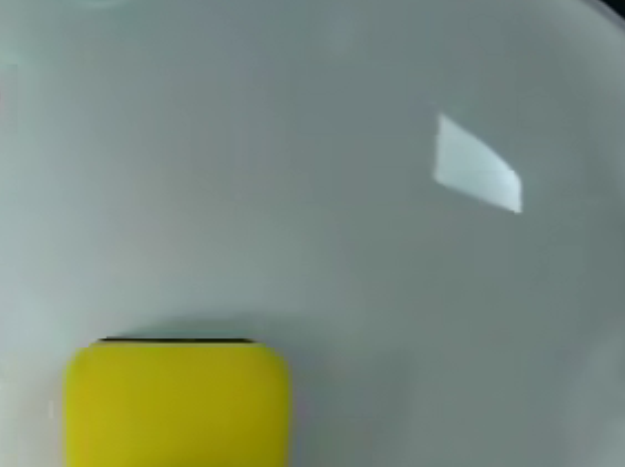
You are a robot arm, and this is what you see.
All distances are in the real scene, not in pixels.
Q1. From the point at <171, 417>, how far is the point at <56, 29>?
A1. 4.9 in

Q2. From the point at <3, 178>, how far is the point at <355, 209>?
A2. 4.0 in

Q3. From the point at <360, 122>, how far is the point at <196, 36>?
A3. 2.2 in

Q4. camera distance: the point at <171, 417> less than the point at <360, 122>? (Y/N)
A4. Y

